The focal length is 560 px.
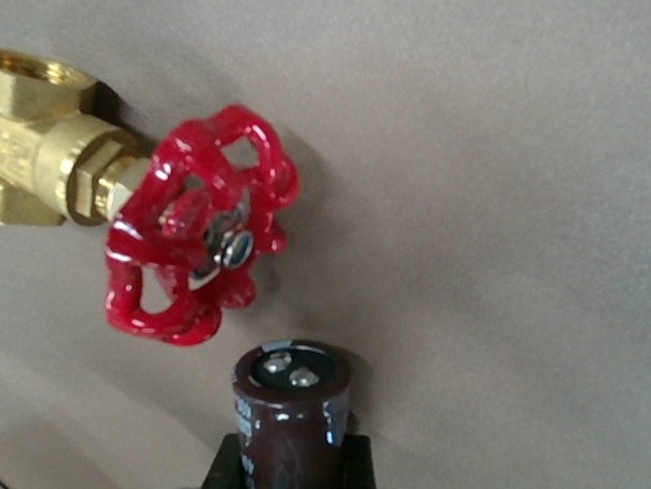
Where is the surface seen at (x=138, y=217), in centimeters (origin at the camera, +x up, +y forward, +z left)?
(0.4, 9.1, 3.1)

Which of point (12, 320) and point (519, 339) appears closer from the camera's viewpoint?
point (519, 339)

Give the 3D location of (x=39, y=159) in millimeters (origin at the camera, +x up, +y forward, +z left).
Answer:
(17, 116, 59)

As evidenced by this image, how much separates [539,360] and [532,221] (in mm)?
38

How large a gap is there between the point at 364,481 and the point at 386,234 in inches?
2.35

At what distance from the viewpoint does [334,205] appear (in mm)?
136

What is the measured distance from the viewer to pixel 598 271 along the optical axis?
0.13 meters

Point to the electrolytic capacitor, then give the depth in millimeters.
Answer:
[293,450], 126 millimeters

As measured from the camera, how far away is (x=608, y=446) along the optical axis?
0.483 ft

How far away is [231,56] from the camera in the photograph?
0.421 feet

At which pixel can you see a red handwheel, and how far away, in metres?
[198,243], 0.099 metres

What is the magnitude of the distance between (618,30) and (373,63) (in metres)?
0.05

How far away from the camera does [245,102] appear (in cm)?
13.1

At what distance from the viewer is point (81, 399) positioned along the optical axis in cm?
16.8

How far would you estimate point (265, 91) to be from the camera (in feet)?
0.42

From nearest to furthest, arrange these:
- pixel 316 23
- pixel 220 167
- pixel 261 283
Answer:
1. pixel 220 167
2. pixel 316 23
3. pixel 261 283

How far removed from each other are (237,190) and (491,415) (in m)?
0.10

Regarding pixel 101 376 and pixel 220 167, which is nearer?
pixel 220 167

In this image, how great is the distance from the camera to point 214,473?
0.13 metres
